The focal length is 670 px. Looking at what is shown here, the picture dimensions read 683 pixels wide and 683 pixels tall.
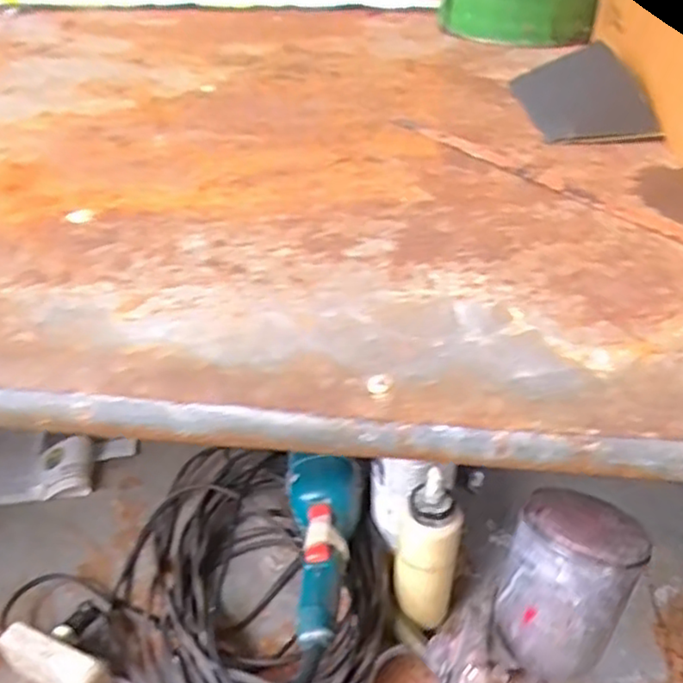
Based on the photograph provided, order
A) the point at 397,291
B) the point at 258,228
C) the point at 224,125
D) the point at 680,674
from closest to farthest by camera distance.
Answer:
the point at 397,291
the point at 258,228
the point at 224,125
the point at 680,674

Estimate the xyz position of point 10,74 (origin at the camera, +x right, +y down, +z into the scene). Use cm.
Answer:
(-26.5, -21.4, 54.0)

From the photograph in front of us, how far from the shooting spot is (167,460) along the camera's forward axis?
0.835 m

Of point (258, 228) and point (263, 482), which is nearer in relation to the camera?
point (258, 228)

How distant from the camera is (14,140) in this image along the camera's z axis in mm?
416

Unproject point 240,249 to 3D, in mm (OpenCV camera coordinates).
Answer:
(-45, -41, 302)

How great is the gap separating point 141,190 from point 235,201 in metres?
0.054

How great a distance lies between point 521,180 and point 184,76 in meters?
0.304

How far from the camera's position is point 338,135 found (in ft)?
1.380

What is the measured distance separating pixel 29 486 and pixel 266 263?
66.2 centimetres

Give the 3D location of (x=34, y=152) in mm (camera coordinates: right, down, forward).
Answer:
(-183, -112, 401)

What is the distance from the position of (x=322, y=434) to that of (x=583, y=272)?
136 millimetres

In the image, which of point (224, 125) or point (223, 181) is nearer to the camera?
point (223, 181)

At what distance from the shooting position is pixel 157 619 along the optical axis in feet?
2.115

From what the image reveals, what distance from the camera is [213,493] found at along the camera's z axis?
0.743m

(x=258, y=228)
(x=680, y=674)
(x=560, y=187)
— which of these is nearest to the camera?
(x=258, y=228)

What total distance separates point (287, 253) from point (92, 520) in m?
0.582

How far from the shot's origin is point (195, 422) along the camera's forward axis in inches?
9.11

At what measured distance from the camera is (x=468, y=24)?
628 mm

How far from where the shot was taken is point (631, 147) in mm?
405

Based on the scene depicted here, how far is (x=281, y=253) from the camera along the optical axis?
0.982 feet

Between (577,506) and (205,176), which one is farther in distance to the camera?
(577,506)

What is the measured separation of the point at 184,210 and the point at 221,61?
273mm
